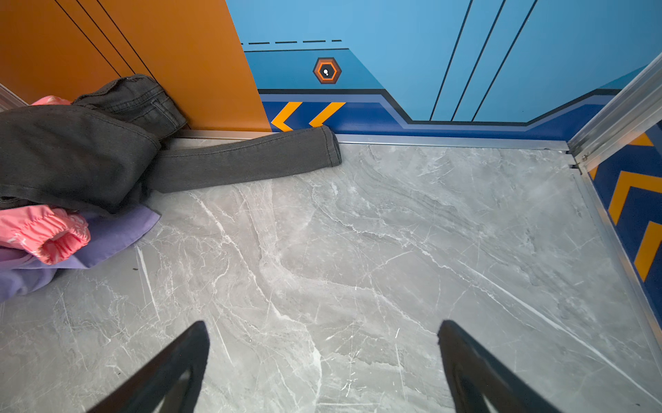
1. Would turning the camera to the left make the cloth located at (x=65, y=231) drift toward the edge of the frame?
No.
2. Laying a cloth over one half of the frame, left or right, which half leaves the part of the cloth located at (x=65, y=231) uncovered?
Right.
